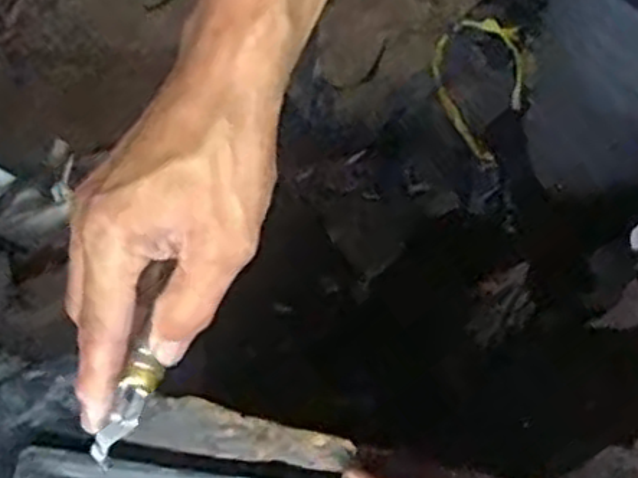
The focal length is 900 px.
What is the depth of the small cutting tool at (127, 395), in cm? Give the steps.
Edge pixels: (149, 350), (99, 465)
Actual size across the view ~ 5.5 cm
Size in pixels = sqrt((149 - 99)**2 + (465 - 350)**2) = 125 px
Depth = focal length * actual size / size in pixels = 900 * 5.5 / 125 = 39.6 cm
